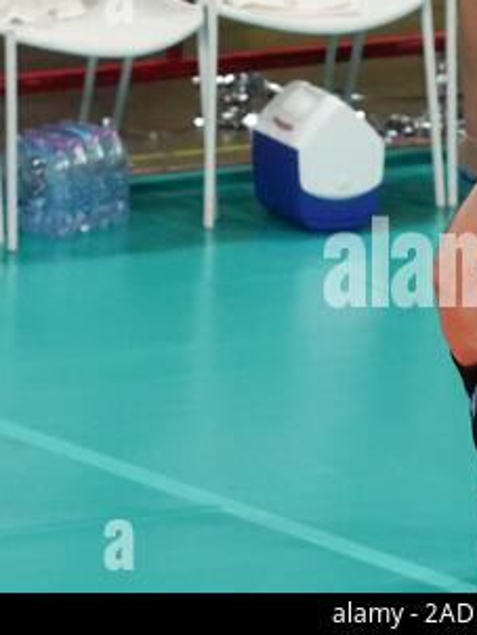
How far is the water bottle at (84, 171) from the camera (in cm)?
1717.2
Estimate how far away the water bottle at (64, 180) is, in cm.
1698.4
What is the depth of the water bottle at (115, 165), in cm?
1734.4
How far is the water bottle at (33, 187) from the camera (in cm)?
1707.8
